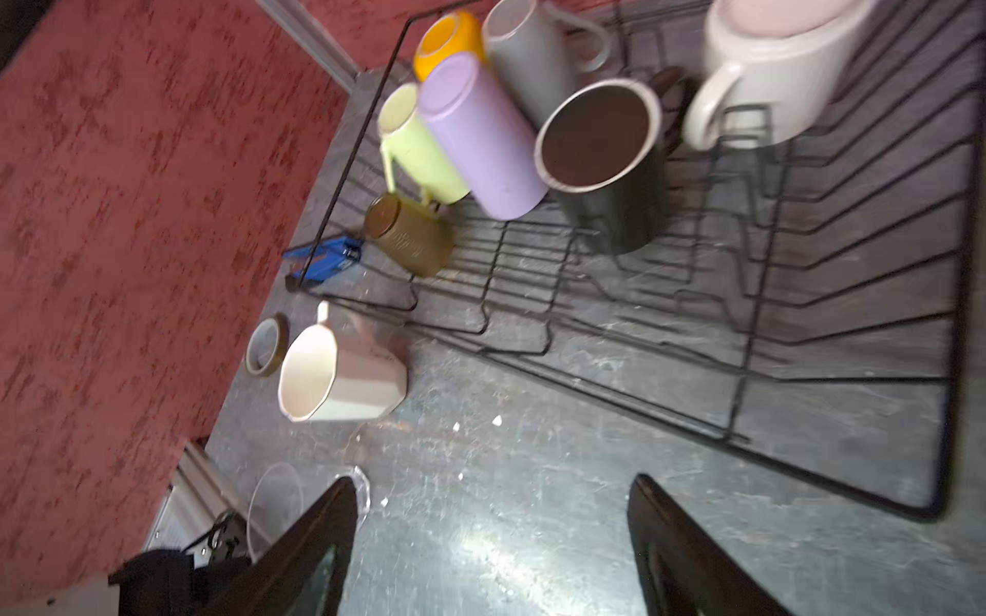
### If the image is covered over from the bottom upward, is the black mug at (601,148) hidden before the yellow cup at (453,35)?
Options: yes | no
yes

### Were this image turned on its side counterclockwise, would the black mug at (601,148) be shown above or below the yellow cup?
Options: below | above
above

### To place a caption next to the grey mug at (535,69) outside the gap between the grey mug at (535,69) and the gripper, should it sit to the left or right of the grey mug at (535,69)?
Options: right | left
right

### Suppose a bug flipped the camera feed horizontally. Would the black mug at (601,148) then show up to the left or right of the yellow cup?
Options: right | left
left

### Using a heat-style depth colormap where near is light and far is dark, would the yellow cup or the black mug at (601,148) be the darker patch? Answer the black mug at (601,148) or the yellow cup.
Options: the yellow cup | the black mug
the yellow cup

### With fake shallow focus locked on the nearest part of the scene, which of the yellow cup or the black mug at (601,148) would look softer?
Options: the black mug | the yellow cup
the yellow cup

